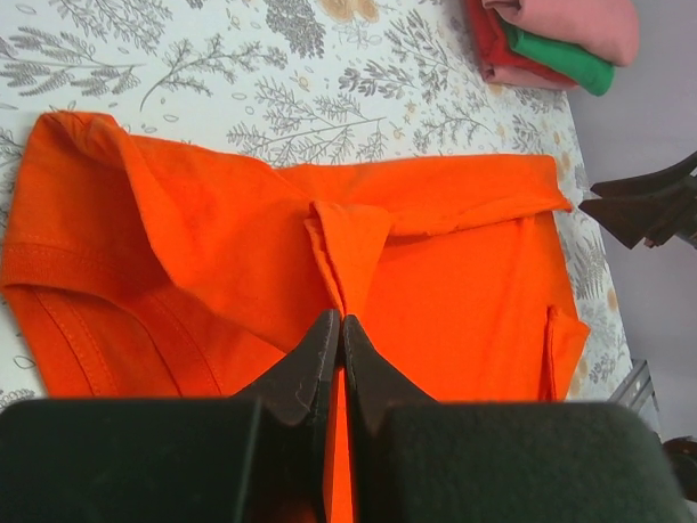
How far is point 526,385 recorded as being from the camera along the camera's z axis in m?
0.496

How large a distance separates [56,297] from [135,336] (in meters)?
0.042

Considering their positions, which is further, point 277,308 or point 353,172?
point 353,172

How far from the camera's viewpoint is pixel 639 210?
523 mm

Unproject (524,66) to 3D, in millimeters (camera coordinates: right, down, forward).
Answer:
(215, -239, 550)

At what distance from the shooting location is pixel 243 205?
25.1 cm

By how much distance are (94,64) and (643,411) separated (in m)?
0.880

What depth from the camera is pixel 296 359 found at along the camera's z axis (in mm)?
98

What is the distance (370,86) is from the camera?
1.324 ft

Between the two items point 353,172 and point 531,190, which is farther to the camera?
point 531,190

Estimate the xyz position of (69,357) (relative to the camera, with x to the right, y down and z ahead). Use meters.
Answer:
(-0.136, 0.046, 0.213)

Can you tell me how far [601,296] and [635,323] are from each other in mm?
134

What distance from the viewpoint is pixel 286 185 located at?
0.285 metres

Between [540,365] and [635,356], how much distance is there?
381mm

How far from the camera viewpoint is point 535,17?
0.470 metres

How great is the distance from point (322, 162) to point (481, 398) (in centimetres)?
27.4

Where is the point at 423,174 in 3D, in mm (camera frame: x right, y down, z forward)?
(70, -81, 421)

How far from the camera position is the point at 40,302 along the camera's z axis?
0.209 metres

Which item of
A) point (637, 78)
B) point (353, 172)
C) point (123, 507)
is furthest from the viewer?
point (637, 78)

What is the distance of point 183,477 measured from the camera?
0.029m

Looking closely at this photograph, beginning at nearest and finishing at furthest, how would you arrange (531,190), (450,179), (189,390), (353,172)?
(189,390) < (353,172) < (450,179) < (531,190)

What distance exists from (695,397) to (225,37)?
34.32 inches
